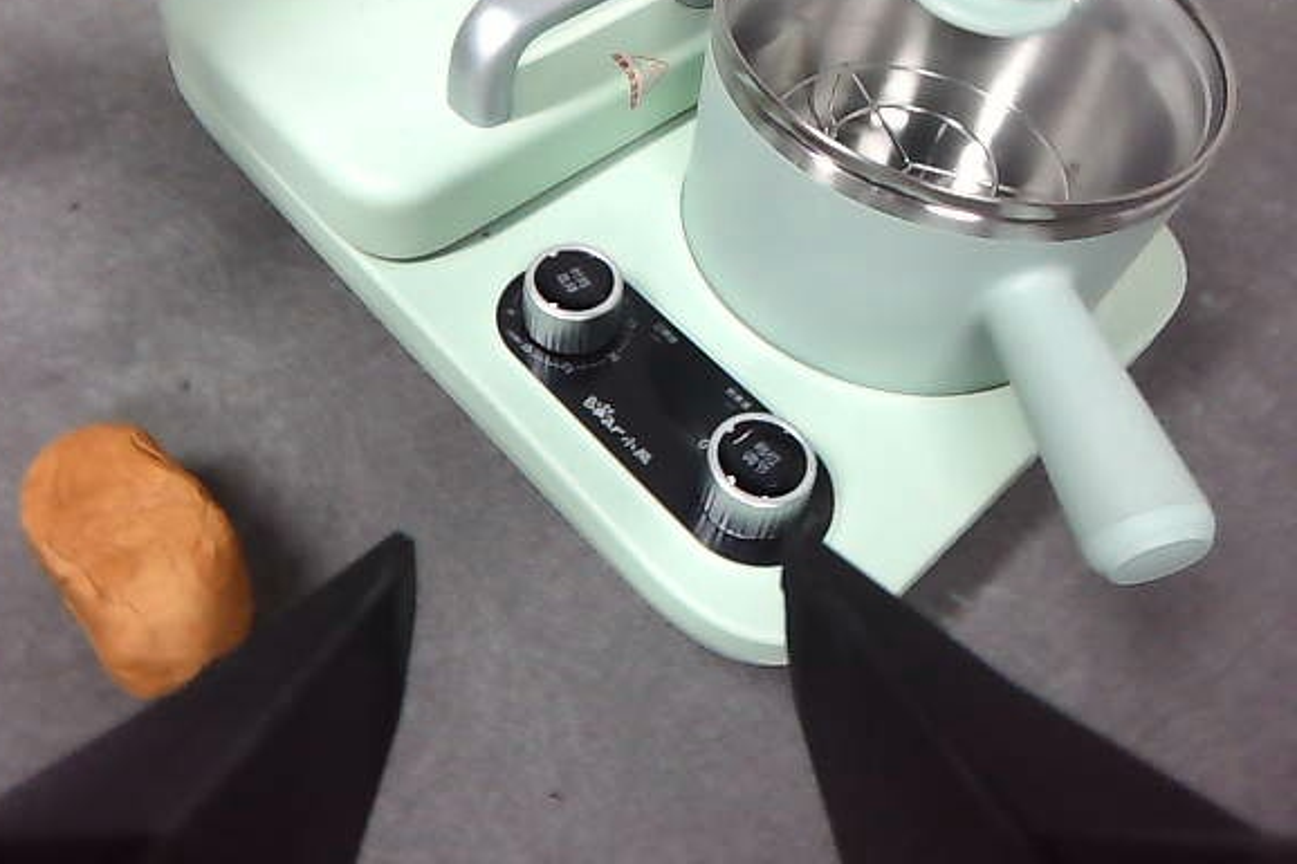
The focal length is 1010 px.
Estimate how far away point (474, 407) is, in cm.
33.7
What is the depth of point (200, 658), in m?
0.296
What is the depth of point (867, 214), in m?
0.282
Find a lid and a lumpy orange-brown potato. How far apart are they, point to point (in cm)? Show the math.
Lid: at (974, 5), depth ~ 28.7 cm
Lumpy orange-brown potato: at (138, 548), depth ~ 29.8 cm
Offset across the image ~ 28.7 cm
Depth offset = 29.8 - 28.7 = 1.1 cm
Distance = sqrt(offset across the image**2 + depth offset**2) = sqrt(28.7**2 + 1.1**2) = 28.7 cm
